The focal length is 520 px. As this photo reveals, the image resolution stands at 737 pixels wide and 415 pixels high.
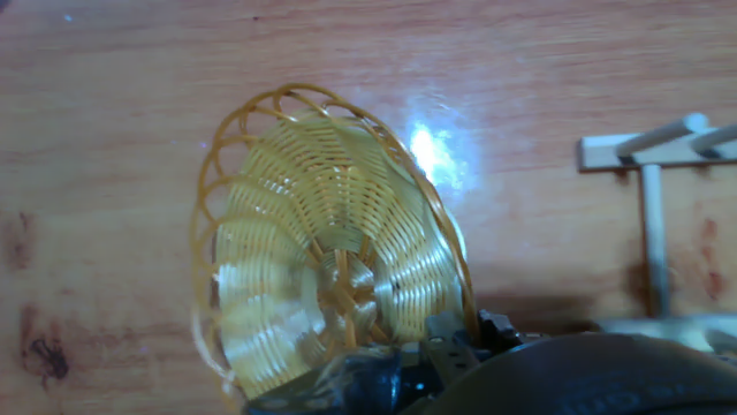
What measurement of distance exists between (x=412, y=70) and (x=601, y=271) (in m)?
0.178

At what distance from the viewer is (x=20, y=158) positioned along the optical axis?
0.379 m

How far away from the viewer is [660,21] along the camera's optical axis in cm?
33.0

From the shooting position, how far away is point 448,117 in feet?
1.131

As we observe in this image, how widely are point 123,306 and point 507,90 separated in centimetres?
30.1

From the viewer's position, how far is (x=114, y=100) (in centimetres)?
37.2

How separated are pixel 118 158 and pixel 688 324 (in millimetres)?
388

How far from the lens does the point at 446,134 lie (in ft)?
1.131

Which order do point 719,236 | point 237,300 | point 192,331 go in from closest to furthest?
point 237,300, point 719,236, point 192,331

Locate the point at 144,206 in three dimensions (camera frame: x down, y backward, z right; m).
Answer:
(-0.003, -0.367, -0.163)

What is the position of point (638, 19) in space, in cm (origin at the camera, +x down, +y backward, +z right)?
(-12.2, -33.2, 16.6)

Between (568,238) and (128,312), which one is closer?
(568,238)

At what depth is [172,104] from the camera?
0.367m

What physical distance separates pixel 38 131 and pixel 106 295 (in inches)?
5.07

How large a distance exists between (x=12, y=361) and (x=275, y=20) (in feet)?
1.009

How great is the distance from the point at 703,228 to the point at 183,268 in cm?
34.0

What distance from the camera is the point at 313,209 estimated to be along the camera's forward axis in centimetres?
24.1

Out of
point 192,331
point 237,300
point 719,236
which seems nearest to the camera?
point 237,300

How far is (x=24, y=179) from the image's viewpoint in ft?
1.240

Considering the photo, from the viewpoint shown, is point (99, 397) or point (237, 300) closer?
point (237, 300)

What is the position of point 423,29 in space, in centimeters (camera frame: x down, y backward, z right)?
(-12.1, -34.8, 3.1)

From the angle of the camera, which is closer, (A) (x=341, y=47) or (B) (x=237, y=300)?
(B) (x=237, y=300)

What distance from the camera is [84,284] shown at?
37.0 centimetres
